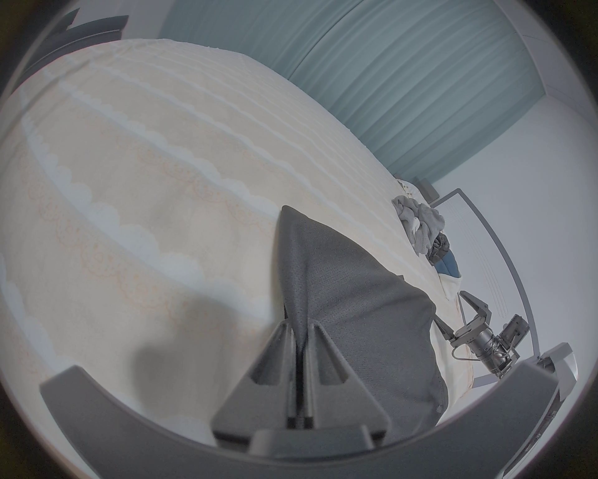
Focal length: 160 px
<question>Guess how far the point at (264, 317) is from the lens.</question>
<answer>3.5 inches</answer>
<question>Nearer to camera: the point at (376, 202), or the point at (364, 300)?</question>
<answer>the point at (364, 300)</answer>
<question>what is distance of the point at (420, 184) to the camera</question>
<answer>54.6 inches</answer>
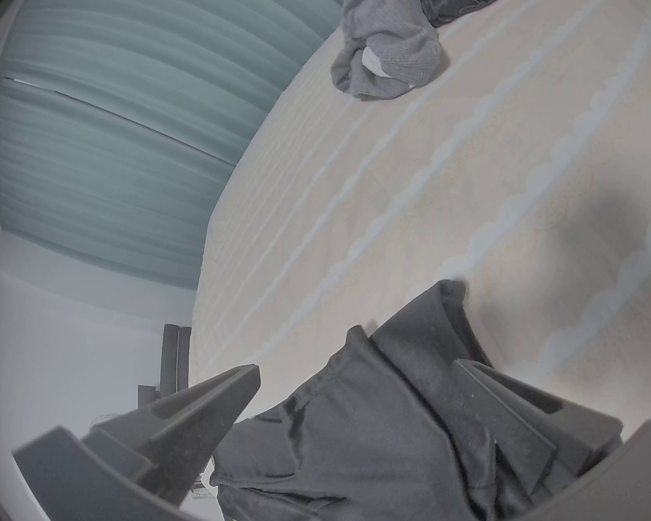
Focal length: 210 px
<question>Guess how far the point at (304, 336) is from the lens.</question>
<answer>8.9 inches</answer>
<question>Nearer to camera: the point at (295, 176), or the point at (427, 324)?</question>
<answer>the point at (427, 324)</answer>
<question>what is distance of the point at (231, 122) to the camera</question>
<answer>45.1 inches</answer>
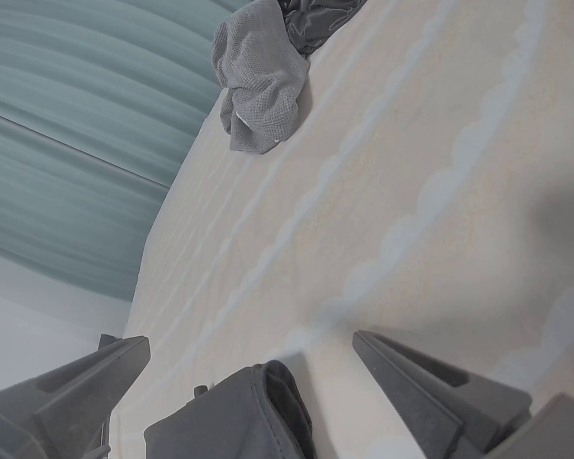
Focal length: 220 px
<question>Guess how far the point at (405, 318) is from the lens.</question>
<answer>3.6 inches</answer>
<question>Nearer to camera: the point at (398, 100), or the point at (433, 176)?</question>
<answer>the point at (433, 176)</answer>
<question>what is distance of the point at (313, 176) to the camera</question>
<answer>6.9 inches</answer>
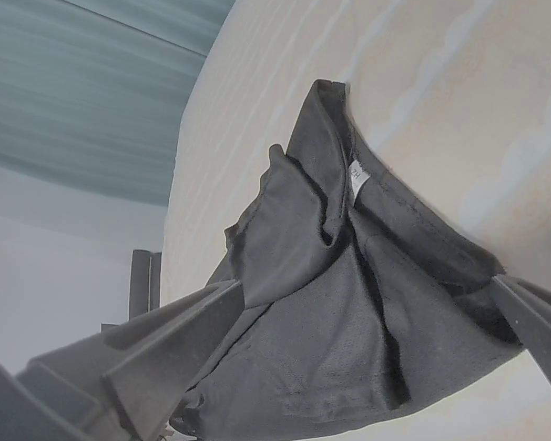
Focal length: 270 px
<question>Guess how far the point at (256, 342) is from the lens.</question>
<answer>10.1 inches</answer>
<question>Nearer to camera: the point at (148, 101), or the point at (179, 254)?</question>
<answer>the point at (179, 254)</answer>
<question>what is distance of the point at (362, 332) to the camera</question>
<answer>5.5 inches</answer>
